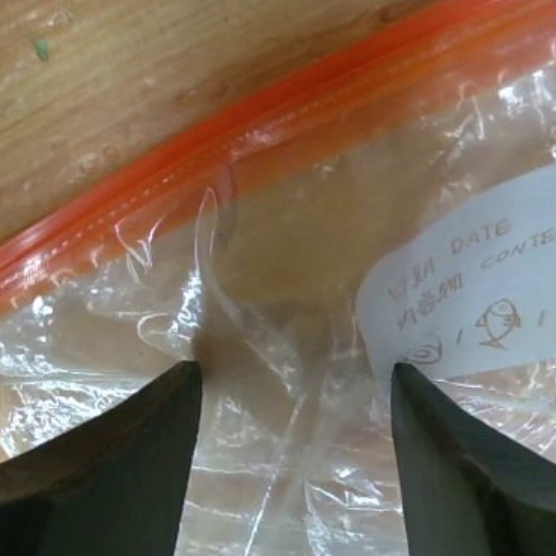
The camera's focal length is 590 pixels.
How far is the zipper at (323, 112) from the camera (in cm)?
12.1
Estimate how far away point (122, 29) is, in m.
0.119
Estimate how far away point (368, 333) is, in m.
0.147
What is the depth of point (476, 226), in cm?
13.5
